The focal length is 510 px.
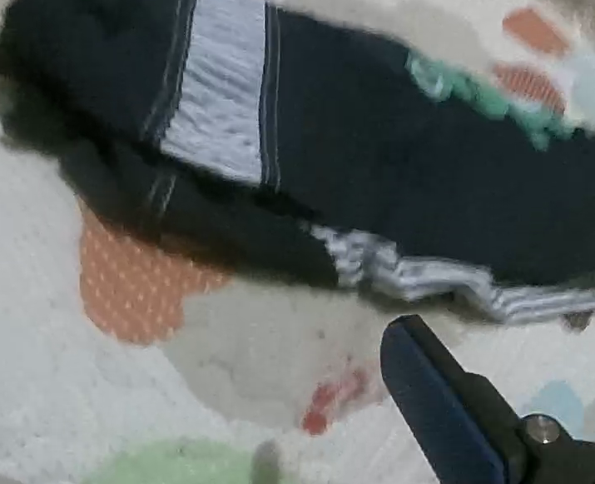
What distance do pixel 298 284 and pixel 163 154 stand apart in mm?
73

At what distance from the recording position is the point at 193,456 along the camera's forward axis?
0.509 feet

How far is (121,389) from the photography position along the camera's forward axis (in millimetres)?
154

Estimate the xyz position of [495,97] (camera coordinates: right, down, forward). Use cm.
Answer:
(14.1, -9.1, 32.5)

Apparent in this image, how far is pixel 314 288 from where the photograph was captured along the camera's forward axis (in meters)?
0.205

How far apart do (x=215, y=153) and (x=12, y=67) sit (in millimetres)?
88

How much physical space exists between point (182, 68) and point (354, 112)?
0.083 m

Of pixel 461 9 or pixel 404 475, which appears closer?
pixel 404 475

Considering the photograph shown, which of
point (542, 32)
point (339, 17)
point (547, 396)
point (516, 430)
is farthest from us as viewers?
point (542, 32)

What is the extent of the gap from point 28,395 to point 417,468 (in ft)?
0.479

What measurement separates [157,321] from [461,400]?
0.114m

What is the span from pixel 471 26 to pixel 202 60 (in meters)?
0.302

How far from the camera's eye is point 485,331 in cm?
23.5

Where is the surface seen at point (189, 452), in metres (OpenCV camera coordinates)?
(-0.031, 0.069, 0.155)

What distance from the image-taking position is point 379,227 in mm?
213

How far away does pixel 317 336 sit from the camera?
7.70 inches

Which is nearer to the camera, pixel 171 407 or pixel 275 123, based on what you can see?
pixel 171 407

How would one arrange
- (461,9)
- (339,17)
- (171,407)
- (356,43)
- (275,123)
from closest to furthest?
(171,407), (275,123), (356,43), (339,17), (461,9)

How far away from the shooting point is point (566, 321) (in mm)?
265

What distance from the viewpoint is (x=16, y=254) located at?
156mm

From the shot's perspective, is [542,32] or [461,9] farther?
[542,32]

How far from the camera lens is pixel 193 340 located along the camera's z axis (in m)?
0.173

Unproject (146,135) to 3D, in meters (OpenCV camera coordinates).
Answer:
(-0.054, -0.038, 0.175)
